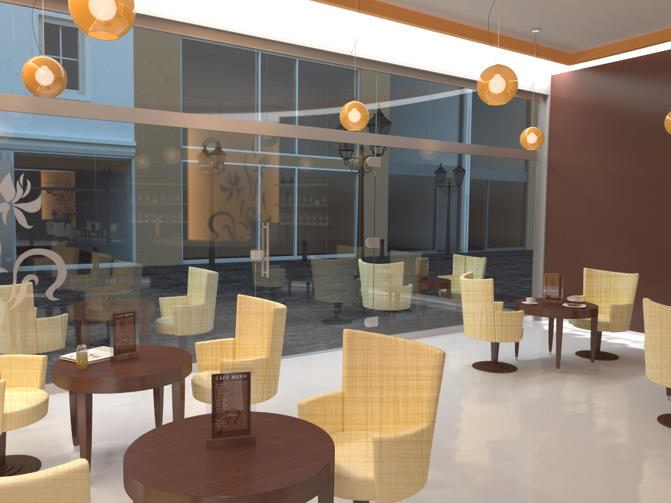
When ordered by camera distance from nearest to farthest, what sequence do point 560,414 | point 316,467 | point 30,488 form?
point 30,488 < point 316,467 < point 560,414

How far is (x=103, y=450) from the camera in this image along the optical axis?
4053 millimetres

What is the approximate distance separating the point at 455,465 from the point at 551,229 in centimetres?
594

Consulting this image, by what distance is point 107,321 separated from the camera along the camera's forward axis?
5500 mm

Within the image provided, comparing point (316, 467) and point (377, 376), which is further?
point (377, 376)

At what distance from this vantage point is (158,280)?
575cm

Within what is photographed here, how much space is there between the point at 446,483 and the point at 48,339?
146 inches

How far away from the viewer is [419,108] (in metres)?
7.54

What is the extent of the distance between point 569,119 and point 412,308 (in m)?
3.79

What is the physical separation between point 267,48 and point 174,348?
3.57 m

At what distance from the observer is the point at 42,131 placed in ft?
16.7

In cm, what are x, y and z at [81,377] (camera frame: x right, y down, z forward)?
(-151, 75, 346)

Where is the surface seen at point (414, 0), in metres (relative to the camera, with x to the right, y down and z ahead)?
(0.87, -2.75, 6.38)

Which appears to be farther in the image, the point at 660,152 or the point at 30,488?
the point at 660,152

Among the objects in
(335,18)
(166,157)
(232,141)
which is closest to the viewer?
(166,157)

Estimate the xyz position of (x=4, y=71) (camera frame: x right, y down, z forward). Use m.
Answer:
(-2.79, -1.52, 4.90)

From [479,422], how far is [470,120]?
15.5ft

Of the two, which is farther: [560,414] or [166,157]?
[166,157]

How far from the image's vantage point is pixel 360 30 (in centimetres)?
682

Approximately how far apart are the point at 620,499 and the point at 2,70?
559 cm

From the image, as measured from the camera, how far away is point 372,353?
3264 mm

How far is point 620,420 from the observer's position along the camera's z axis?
477 centimetres

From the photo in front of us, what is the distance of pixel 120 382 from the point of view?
3.46 m
